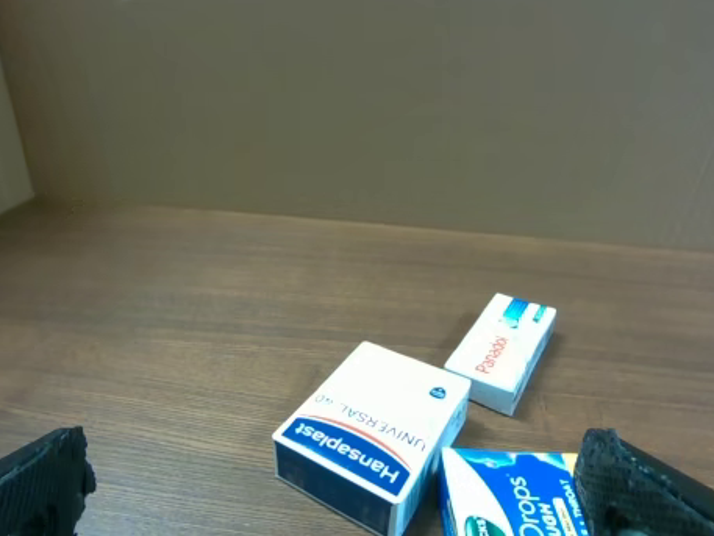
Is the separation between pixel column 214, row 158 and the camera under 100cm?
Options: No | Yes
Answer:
Yes
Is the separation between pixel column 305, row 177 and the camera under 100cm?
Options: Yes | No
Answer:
Yes
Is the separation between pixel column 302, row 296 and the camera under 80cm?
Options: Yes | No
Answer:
Yes
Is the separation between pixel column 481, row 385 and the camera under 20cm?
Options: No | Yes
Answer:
No
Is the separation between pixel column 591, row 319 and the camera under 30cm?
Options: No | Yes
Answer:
No
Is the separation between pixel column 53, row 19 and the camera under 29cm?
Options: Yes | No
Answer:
No
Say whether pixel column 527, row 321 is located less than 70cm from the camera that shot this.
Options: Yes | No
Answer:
Yes
